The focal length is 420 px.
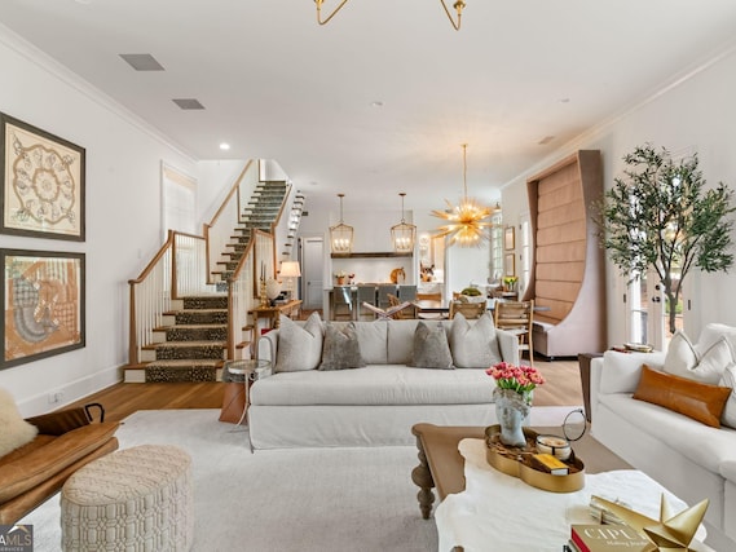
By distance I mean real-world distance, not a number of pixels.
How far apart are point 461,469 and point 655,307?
4.08 m

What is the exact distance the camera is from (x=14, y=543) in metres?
1.71

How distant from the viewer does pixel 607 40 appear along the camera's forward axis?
3.61 metres

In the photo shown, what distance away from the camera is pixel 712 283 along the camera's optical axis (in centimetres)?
398

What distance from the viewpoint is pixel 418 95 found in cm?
471

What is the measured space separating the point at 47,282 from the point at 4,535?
2.85m

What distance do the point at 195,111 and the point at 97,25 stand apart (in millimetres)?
1841

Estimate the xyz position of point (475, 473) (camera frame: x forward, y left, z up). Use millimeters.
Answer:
(1785, -450, -831)

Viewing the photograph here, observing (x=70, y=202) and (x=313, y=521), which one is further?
(x=70, y=202)

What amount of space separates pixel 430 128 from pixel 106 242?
14.1ft

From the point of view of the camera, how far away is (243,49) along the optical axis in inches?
146

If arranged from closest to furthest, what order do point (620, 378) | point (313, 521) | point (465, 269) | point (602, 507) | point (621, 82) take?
point (602, 507) → point (313, 521) → point (620, 378) → point (621, 82) → point (465, 269)

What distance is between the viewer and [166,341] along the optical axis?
18.9ft

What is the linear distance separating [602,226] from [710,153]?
1.72m

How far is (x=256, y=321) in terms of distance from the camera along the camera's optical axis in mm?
6081

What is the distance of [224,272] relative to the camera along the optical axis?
7.72m

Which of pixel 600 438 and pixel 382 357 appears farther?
pixel 382 357

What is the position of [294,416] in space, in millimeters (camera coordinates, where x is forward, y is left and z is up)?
(3171, 553, -1056)

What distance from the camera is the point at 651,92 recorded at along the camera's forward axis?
4.68m

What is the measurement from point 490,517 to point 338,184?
338 inches

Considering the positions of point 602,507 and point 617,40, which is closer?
point 602,507

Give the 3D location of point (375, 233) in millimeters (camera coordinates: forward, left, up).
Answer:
(12815, -228, 1287)

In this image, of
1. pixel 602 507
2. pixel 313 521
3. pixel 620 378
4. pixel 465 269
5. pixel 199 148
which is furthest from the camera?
pixel 465 269
